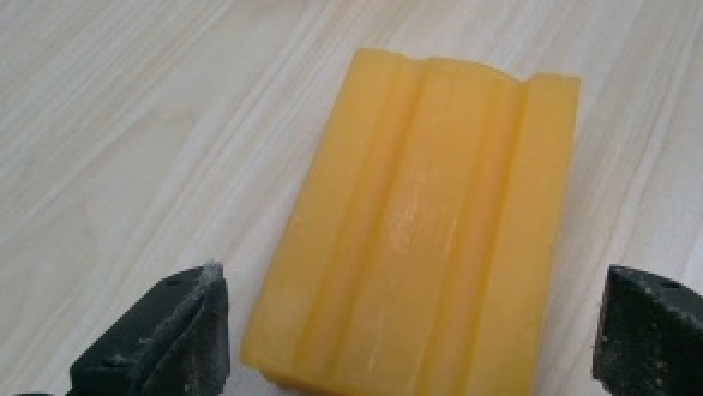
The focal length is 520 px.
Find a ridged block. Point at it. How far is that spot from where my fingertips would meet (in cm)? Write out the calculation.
Where the fingertips would meet: pixel (411, 298), depth ≈ 11.4 cm
Ridged block: pixel (416, 234), depth ≈ 13.8 cm
Ahead = object depth - fingertip depth = 13.8 - 11.4 = 2.4 cm
Right of the fingertips ≈ 0.3 cm
Down from the fingertips ≈ -1.5 cm
Straight-line distance = √(ahead² + right² + down²) = √(2.4² + 0.3² + (-1.5)²) = 2.8 cm
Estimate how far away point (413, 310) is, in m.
0.130
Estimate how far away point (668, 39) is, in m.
0.194
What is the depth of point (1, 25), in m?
0.239
